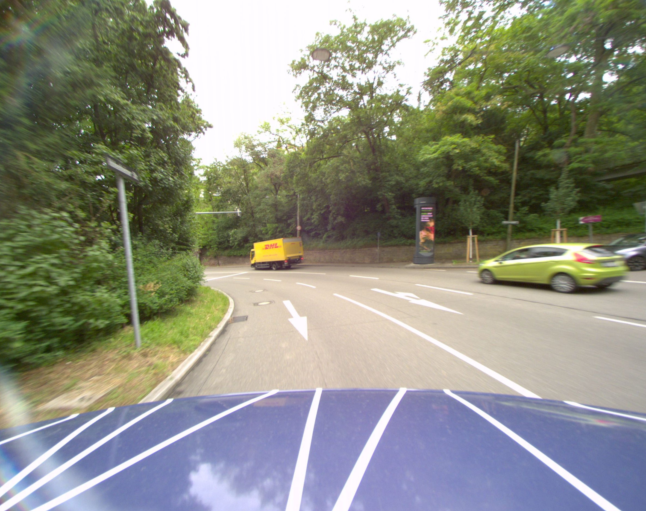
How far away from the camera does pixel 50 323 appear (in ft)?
10.8

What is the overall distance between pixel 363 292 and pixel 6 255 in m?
9.58

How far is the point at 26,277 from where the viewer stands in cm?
314

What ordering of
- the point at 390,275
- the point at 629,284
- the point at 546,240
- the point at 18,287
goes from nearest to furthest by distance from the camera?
1. the point at 18,287
2. the point at 629,284
3. the point at 390,275
4. the point at 546,240

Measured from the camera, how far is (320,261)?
1221 inches

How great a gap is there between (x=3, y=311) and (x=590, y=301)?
11.4 metres

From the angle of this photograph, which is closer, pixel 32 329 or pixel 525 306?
pixel 32 329

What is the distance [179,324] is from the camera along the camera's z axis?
19.8 ft

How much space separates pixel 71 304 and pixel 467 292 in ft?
34.6

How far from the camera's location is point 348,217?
30753mm

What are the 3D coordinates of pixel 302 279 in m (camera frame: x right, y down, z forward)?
(-1.47, 1.71, 17.77)

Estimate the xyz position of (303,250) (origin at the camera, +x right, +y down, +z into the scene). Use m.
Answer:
(-2.13, -0.50, 26.95)

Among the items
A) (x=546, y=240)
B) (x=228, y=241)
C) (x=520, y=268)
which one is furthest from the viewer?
(x=228, y=241)

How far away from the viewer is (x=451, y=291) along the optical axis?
9311 mm

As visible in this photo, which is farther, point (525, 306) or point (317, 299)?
point (317, 299)

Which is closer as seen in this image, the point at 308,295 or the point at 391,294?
the point at 391,294

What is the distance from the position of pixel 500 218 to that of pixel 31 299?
1077 inches

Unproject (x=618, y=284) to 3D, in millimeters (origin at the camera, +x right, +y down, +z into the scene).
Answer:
(7161, 698, 6118)

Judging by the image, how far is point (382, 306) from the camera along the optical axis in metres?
7.80

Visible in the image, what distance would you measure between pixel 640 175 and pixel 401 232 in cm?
1890

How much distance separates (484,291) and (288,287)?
9.51 metres

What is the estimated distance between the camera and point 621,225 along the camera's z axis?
1685cm

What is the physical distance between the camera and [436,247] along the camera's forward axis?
21.5 m
